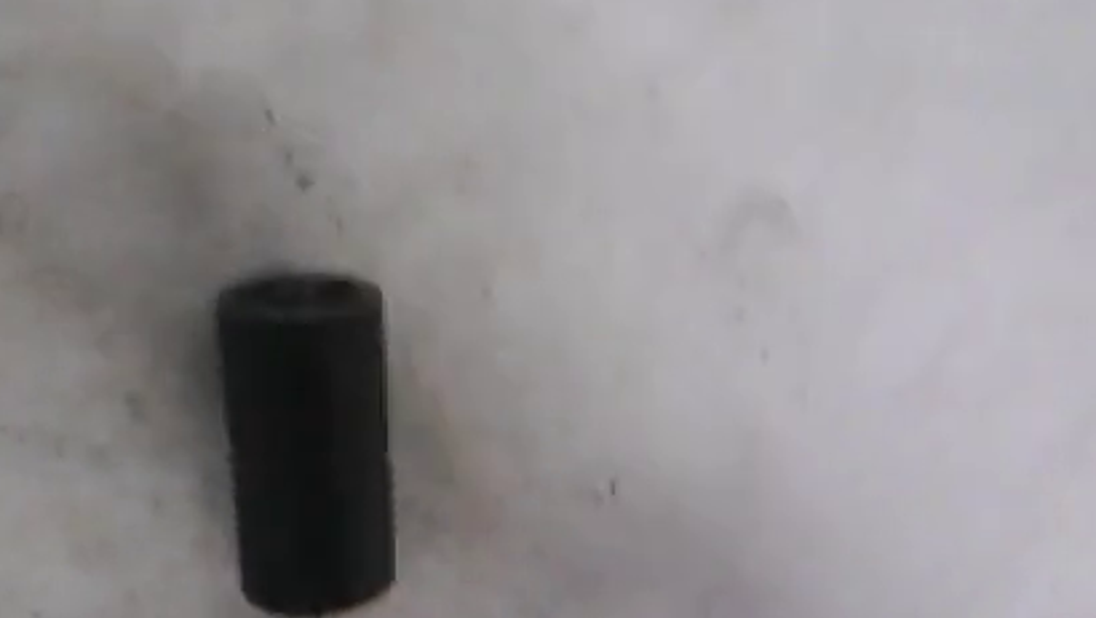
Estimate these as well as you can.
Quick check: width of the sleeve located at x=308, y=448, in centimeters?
It's about 1.7 centimeters across.
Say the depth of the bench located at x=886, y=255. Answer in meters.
Maybe 0.189 meters.
